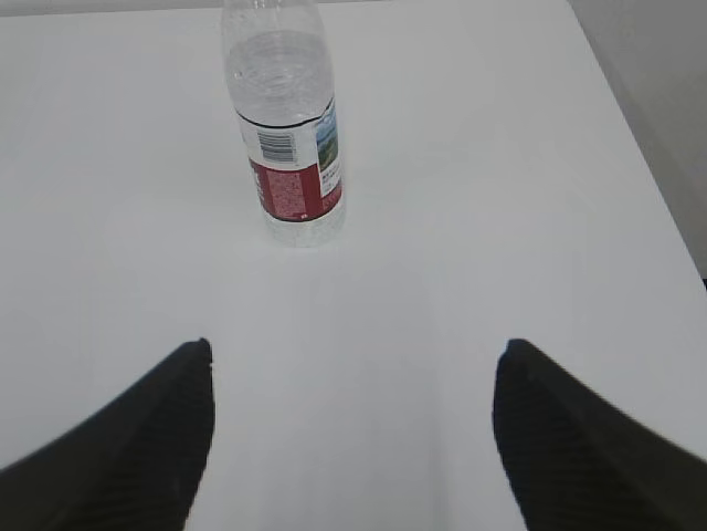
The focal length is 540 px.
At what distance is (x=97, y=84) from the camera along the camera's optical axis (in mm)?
549

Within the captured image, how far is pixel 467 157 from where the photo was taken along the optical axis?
47.9 cm

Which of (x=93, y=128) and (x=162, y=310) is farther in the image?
(x=93, y=128)

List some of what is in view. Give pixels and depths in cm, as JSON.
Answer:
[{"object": "bottle", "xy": [287, 132], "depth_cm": 32.4}]

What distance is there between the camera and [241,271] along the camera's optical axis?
410mm

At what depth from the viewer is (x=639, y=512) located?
0.067m

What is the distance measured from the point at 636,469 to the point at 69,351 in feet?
1.251

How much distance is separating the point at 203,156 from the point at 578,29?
0.423 m

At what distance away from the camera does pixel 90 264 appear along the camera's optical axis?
1.362 feet

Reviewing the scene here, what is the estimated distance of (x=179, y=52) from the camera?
0.581m

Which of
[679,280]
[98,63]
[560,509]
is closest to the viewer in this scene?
[560,509]

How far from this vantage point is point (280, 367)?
1.185 ft

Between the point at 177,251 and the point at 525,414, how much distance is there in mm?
365

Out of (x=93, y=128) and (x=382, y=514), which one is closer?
(x=382, y=514)

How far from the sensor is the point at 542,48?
574 millimetres

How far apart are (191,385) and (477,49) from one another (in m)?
0.550

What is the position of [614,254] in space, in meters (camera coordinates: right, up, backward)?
(0.196, -0.007, -0.413)

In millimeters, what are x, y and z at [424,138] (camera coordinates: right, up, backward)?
(63, 97, -495)
